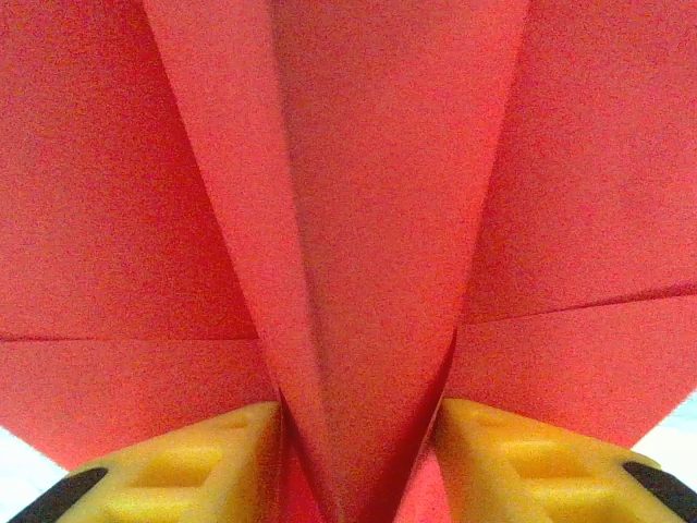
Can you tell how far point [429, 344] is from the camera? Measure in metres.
0.07 metres

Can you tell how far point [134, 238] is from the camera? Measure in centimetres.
7 centimetres

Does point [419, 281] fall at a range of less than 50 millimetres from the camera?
no

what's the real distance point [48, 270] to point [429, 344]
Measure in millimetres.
68 millimetres

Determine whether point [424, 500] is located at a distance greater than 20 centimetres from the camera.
no

